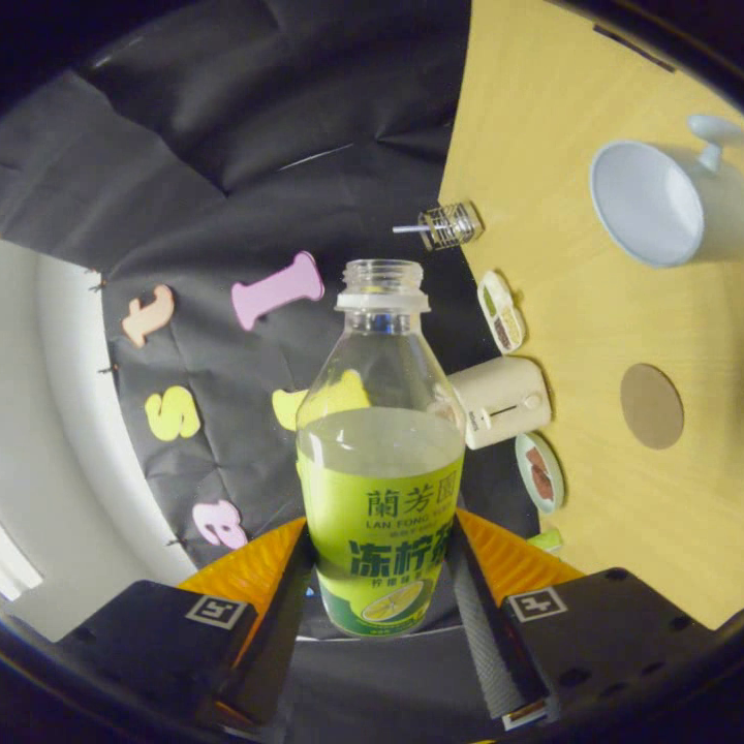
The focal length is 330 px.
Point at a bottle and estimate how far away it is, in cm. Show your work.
Pixel: (381, 420)
Edge pixels: (298, 447), (463, 447)
Size in pixels = 463 - 298 = 165 px
Physical size ≈ 5.7 cm
Distance from the camera = focal length × physical size / size in pixels = 330 × 5.7 / 165 = 11.4 cm
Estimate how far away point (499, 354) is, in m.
0.760
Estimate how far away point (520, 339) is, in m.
0.612
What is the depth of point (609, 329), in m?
0.336
